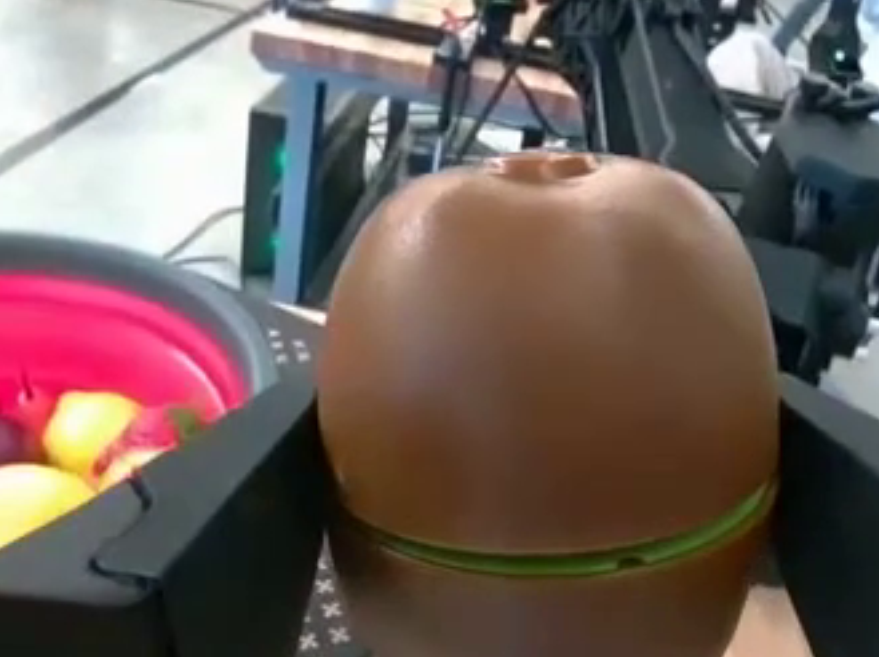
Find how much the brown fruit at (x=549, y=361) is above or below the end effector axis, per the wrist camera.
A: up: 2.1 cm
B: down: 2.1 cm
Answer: A
